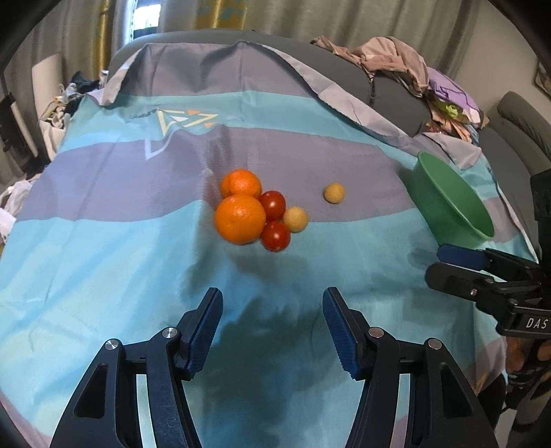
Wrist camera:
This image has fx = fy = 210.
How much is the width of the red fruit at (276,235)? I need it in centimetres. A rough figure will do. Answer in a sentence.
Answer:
The estimated width of the red fruit at (276,235) is 3 cm.
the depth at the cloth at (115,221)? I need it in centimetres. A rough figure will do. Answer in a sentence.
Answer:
Along the camera's viewing axis, the cloth at (115,221) is 18 cm out.
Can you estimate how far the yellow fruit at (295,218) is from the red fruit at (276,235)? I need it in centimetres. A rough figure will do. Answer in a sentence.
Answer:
Taking depth into account, the red fruit at (276,235) and the yellow fruit at (295,218) are 3 cm apart.
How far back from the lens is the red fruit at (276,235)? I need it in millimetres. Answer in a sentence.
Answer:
The estimated depth of the red fruit at (276,235) from the camera is 192 mm.
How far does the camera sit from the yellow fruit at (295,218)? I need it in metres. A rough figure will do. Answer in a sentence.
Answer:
Measured from the camera, the yellow fruit at (295,218) is 0.21 m away.
